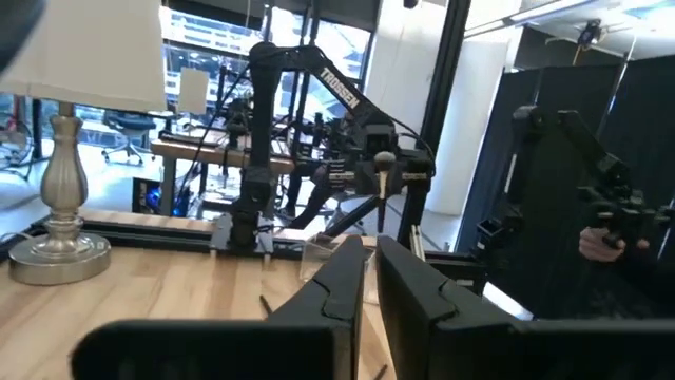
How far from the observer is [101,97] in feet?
1.410

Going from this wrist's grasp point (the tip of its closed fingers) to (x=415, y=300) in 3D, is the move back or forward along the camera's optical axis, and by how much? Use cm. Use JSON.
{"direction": "back", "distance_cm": 4.2}

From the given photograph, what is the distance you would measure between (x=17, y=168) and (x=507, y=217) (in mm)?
4512

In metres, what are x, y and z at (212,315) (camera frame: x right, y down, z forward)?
(-0.191, 0.182, 0.510)

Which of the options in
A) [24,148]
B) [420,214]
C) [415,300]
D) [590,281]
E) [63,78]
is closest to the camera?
[415,300]

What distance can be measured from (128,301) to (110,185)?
3.667 meters

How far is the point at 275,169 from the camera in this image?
1947 millimetres

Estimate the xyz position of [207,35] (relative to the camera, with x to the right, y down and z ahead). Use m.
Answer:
(-1.448, -1.725, 3.704)

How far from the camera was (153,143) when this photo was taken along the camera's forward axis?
73.43 inches

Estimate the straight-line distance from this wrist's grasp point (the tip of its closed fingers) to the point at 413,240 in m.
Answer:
0.681

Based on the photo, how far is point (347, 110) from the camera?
2.123ft

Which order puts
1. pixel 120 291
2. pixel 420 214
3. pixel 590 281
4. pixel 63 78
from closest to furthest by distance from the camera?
pixel 63 78 → pixel 120 291 → pixel 420 214 → pixel 590 281

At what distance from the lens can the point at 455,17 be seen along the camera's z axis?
679 mm

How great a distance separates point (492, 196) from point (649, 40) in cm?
230.8

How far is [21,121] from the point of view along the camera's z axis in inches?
134.87

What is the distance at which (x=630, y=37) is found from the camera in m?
3.317

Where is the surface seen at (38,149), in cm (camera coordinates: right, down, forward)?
(-326.5, -47.8, 366.1)

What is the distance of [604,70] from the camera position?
2006 mm

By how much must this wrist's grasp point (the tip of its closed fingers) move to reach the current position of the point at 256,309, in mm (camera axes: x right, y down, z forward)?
(-143, 167, 436)

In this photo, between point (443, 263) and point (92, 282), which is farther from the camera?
point (443, 263)

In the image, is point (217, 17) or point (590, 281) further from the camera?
point (217, 17)

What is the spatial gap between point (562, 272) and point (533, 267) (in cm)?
23.0

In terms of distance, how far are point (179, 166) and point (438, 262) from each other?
5.552ft

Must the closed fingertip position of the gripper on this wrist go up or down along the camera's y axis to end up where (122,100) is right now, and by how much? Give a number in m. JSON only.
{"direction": "up", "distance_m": 0.143}

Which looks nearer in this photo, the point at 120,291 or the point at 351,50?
the point at 120,291

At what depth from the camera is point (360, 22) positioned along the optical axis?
3.892 m

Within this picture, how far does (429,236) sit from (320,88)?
119.81 inches
